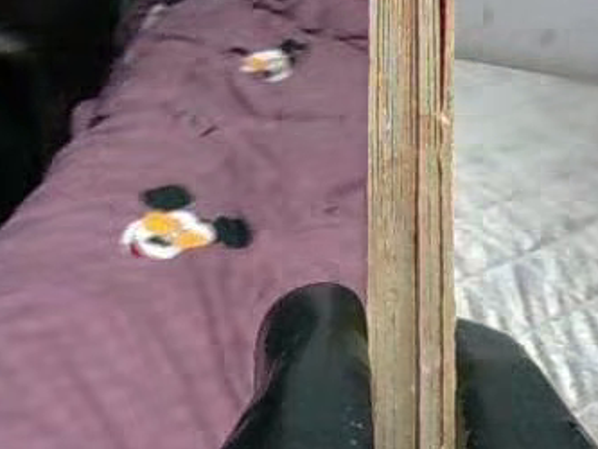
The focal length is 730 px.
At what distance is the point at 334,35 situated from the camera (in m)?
1.254

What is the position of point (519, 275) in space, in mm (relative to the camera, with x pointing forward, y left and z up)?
(786, -243, -56)

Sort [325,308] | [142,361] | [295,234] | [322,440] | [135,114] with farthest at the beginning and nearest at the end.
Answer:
[135,114] > [295,234] > [142,361] > [325,308] > [322,440]

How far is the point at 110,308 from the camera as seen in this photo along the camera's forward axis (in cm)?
64.1

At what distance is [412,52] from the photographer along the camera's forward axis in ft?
0.303

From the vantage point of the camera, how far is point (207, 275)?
69.3 centimetres

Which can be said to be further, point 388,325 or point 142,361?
point 142,361

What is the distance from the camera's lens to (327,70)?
1118 mm

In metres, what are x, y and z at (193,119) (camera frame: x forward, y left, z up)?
(0.948, 0.133, 0.132)

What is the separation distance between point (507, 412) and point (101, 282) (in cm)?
63.5

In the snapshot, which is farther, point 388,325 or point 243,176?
point 243,176

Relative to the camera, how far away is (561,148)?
110.1 centimetres

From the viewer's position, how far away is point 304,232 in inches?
29.75

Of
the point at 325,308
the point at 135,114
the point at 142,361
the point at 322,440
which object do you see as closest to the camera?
the point at 322,440

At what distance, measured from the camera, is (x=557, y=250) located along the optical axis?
844mm

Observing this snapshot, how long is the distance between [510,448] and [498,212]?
2.856ft

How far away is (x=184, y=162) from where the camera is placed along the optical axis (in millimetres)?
870

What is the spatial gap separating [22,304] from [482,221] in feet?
1.718

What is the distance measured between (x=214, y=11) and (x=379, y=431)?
1221 millimetres

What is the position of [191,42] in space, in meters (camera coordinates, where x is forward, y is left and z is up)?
(1.131, 0.160, 0.272)

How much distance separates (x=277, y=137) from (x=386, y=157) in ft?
2.788

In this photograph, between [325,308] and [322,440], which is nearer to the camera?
[322,440]

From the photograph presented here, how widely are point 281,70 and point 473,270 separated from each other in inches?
18.27
